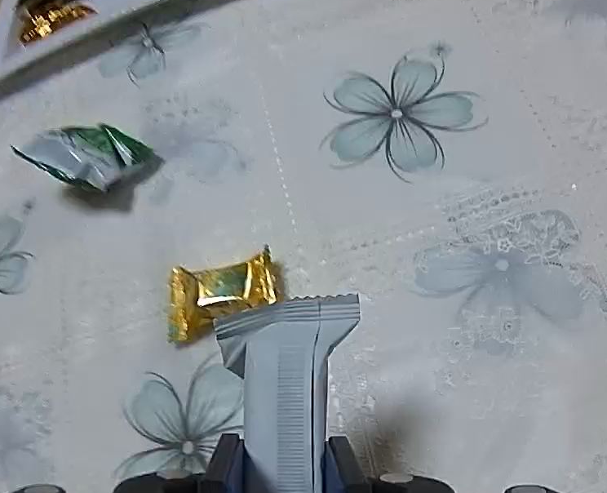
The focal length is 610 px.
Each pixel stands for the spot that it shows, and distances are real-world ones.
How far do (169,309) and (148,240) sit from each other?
0.139ft

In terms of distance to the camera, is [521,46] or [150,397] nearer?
[150,397]

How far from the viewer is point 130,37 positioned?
38.7 cm

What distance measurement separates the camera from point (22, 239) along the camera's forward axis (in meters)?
0.324

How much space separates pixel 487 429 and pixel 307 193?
0.440 ft

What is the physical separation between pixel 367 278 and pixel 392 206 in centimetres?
3.6

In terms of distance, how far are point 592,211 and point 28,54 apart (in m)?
0.369

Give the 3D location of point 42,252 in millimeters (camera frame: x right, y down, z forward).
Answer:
(-143, 1, 314)

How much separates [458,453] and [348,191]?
4.98 inches

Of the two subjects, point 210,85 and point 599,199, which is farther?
point 210,85

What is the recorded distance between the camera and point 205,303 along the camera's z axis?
0.252m

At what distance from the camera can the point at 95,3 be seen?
420 mm

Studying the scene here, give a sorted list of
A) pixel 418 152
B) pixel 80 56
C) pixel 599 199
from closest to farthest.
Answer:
pixel 599 199
pixel 418 152
pixel 80 56

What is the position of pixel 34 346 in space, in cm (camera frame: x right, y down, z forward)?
(-13.6, 4.9, 28.5)

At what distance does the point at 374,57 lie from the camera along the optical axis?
31.5 cm

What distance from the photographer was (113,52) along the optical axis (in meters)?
0.379

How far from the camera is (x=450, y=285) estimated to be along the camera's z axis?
9.51 inches

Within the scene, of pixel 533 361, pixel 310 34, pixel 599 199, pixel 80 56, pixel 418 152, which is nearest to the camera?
pixel 533 361

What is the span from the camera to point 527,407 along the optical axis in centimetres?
20.9

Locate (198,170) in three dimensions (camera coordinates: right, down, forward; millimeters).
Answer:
(-53, -39, 309)

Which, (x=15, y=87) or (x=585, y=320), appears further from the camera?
(x=15, y=87)

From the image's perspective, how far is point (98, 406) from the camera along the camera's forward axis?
258 mm

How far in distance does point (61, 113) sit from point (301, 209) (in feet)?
0.622
